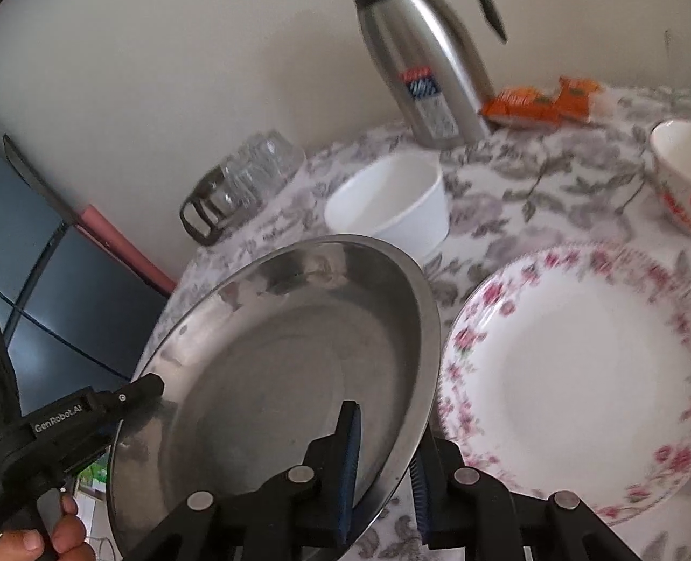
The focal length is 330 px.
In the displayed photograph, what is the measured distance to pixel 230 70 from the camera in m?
0.554

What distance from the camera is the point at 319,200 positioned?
0.484 meters

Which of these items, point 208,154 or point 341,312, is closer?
point 341,312

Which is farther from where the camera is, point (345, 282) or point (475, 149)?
point (475, 149)

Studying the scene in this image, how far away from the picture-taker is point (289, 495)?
0.064 m

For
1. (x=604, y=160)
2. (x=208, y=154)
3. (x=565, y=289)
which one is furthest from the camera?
(x=208, y=154)

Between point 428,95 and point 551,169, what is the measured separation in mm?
162

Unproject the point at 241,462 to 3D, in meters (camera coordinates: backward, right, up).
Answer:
(-0.159, -0.061, -0.099)

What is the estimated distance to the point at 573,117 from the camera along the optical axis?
0.278m

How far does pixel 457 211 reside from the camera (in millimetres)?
309

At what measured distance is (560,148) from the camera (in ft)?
0.931

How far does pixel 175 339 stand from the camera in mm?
238

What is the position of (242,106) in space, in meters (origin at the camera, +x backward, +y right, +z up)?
(-0.620, -0.227, 0.379)

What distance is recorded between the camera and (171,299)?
2.028ft

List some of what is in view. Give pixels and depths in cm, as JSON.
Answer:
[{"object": "pink-flowered plate", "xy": [583, 376], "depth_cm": 15.6}, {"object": "white bowl", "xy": [389, 204], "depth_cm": 34.9}, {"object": "steel plate", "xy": [276, 355], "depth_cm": 19.7}, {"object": "steel thermos jug", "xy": [421, 53], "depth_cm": 30.1}]

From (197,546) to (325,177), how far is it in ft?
1.748

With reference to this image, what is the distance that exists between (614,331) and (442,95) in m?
0.307

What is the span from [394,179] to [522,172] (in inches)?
5.22
